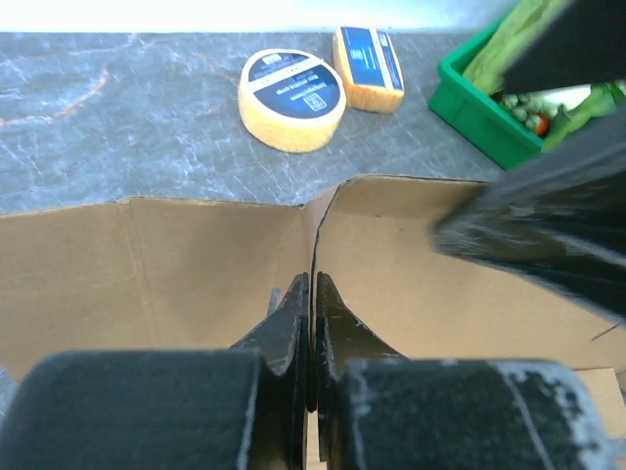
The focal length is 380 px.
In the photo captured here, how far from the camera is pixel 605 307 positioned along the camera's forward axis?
0.099m

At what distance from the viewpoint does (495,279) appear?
0.211 m

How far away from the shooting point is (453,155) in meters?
0.451

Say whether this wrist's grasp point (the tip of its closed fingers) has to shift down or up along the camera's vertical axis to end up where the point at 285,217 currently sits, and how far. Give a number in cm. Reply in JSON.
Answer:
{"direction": "up", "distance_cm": 2.7}

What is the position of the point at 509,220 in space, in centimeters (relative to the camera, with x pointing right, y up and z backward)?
(5.1, 0.4, -10.3)

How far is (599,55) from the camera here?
144mm

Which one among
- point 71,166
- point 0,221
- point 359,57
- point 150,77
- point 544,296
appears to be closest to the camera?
point 0,221

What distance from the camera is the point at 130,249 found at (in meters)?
0.148

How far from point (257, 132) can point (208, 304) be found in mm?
243

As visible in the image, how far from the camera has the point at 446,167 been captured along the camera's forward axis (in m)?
0.438

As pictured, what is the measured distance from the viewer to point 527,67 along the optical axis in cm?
16.1

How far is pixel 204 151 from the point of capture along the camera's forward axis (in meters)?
0.367

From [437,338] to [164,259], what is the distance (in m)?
0.159

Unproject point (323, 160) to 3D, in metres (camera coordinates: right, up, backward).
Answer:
(0.004, 0.078, -0.398)

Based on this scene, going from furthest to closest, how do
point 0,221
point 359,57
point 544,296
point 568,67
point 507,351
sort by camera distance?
point 359,57
point 507,351
point 544,296
point 568,67
point 0,221

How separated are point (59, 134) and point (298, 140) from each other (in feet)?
0.703

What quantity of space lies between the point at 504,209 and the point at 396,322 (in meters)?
0.121

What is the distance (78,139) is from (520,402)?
15.67 inches

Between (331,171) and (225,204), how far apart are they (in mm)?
257

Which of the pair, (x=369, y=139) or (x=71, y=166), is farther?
(x=369, y=139)

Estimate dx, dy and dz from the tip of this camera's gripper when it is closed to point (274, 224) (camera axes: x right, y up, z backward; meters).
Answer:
(-0.016, 0.024, -0.006)

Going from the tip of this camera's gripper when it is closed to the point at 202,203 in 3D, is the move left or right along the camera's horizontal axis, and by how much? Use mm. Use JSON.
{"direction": "left", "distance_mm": 42}

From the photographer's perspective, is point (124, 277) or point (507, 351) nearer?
point (124, 277)

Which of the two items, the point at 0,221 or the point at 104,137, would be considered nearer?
the point at 0,221

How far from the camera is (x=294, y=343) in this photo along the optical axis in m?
0.083

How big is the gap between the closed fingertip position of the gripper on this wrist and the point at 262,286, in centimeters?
3.5

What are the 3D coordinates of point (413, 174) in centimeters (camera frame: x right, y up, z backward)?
(10.4, 6.7, -42.3)
